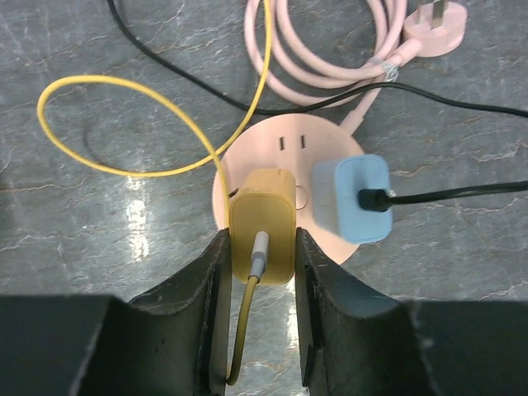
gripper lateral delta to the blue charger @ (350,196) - 4 centimetres right
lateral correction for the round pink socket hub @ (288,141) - right
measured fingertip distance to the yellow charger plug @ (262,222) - 2 centimetres
